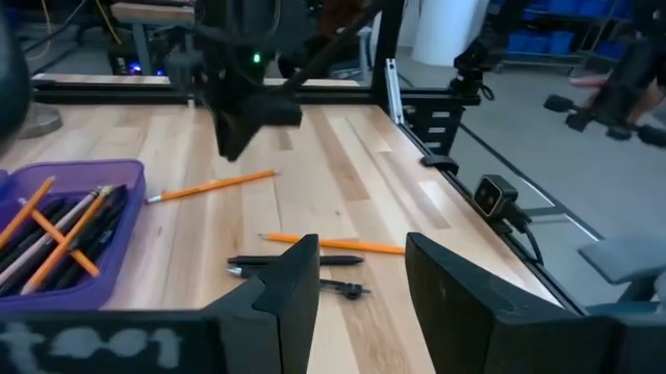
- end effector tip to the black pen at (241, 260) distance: 0.272 m
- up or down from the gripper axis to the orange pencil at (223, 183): down
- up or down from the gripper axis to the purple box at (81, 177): down
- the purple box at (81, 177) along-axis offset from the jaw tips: 0.300 m
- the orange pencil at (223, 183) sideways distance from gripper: left: 0.169 m
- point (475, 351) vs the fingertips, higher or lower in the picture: lower
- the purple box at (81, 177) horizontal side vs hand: left
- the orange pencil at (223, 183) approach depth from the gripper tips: 0.350 m
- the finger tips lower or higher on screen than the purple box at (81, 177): lower
